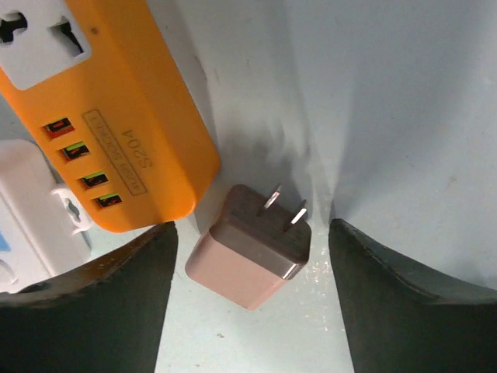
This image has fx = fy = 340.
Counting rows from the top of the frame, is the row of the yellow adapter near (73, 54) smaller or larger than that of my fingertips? smaller
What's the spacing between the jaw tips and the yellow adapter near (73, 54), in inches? 3.7
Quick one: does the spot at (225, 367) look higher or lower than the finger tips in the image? lower
